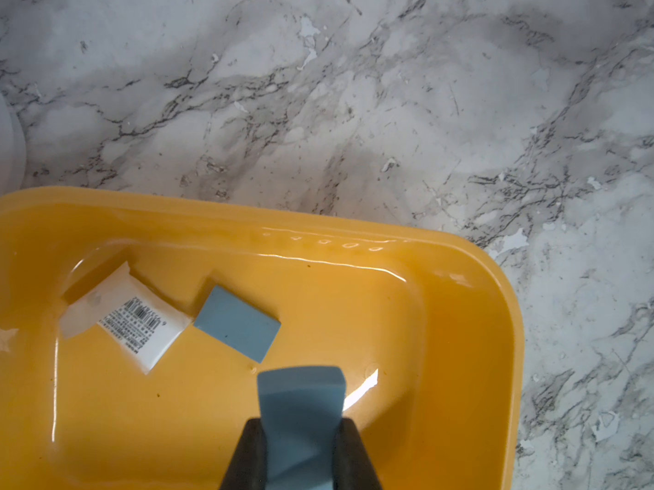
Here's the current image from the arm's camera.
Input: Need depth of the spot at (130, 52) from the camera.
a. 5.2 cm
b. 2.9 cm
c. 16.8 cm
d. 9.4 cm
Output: c
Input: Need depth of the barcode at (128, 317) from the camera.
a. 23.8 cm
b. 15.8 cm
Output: b
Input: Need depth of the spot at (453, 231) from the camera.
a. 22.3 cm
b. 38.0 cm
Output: a
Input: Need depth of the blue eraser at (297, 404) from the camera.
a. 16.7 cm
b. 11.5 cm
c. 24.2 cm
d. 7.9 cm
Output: d
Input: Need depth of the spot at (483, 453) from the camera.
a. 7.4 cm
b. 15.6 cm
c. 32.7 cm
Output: b
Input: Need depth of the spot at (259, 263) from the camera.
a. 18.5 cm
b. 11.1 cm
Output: a
